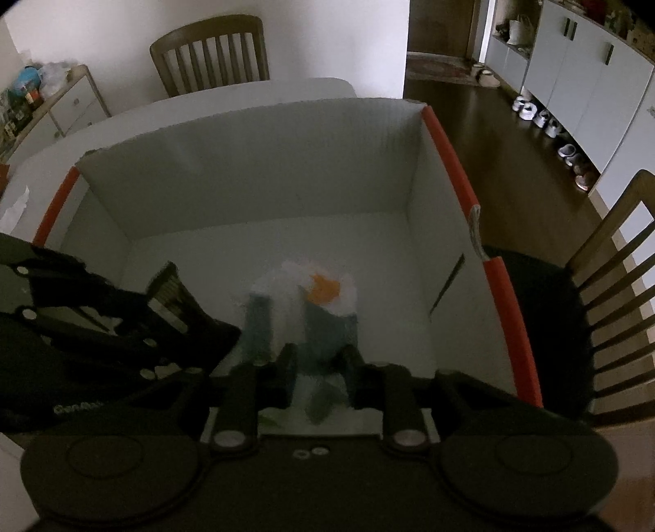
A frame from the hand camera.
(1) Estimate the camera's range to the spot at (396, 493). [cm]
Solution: 4.1
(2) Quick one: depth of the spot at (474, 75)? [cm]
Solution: 186.8
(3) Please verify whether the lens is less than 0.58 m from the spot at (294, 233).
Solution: yes
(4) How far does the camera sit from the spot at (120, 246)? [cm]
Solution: 24.6
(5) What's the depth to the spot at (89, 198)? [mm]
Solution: 196
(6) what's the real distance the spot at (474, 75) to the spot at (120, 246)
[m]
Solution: 2.731
